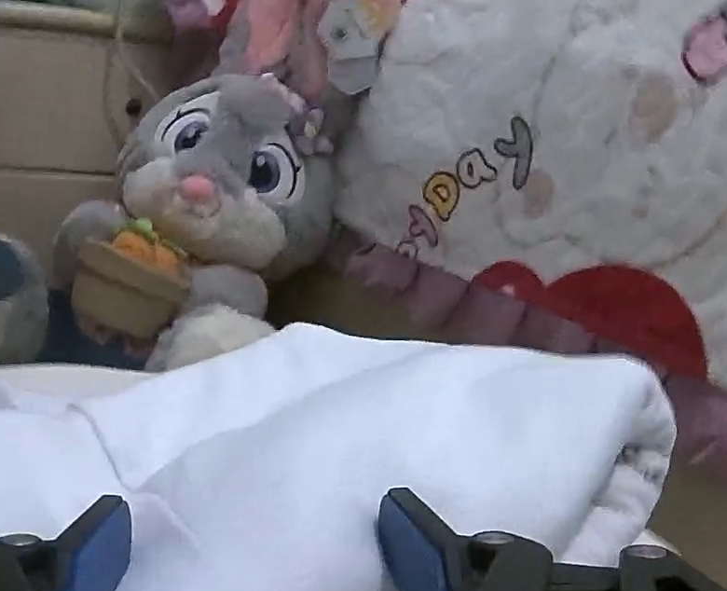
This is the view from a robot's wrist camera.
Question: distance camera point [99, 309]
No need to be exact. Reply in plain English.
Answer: In camera coordinates, point [99, 309] has a depth of 52 cm.

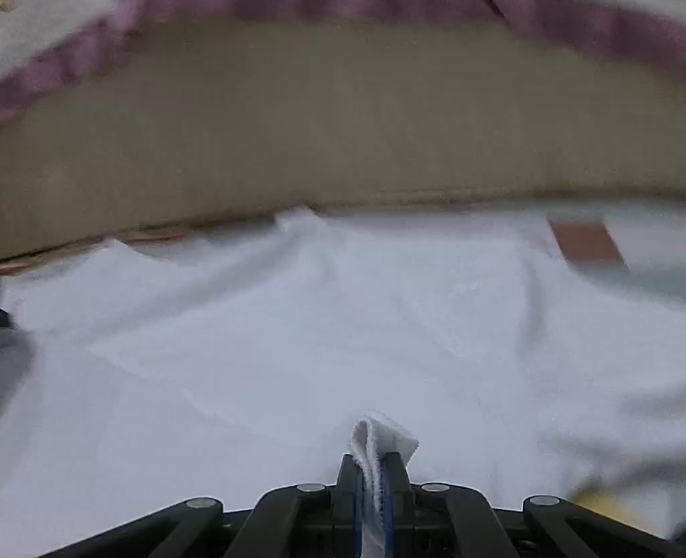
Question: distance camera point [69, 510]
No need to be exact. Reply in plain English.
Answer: In camera coordinates, point [69, 510] has a depth of 20 cm.

